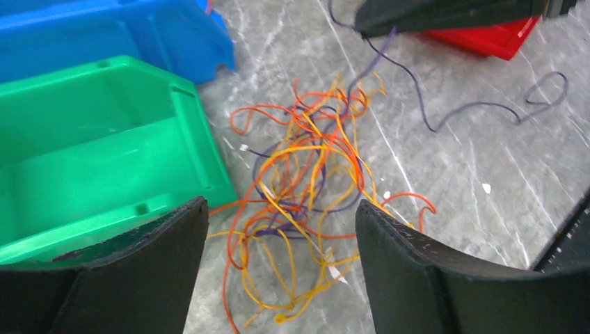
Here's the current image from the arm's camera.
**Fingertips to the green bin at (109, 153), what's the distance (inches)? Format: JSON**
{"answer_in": 7.8}

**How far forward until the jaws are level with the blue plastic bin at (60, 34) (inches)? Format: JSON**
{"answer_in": 4.1}

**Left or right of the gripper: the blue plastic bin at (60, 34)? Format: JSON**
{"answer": "left"}

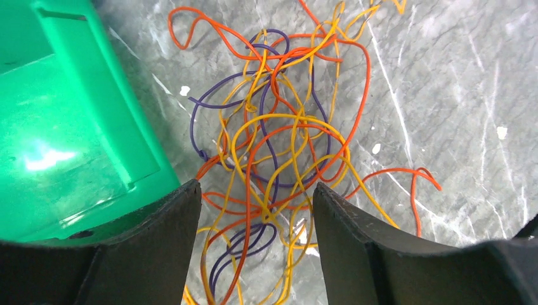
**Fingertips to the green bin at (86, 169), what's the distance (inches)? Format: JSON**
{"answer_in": 4.5}

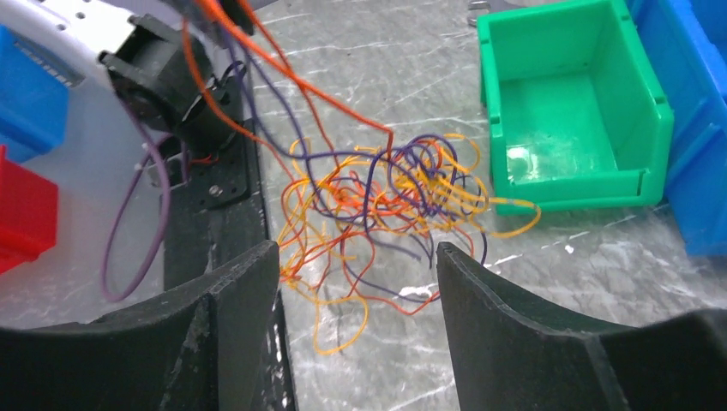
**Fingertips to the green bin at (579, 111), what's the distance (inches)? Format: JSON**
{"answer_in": 12.4}

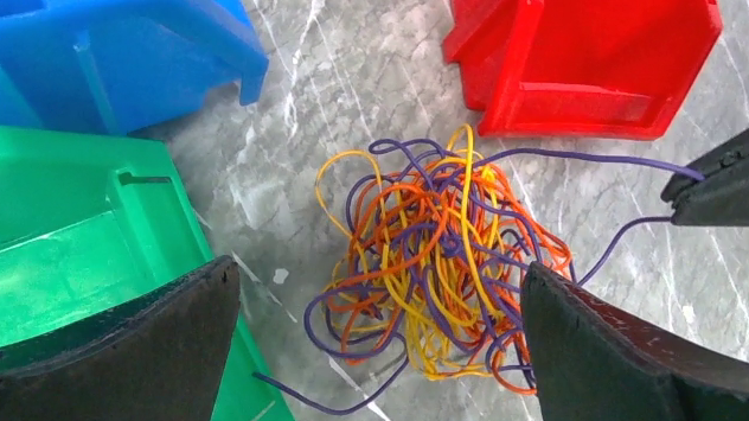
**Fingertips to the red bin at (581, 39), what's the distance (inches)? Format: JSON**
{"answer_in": 9.7}

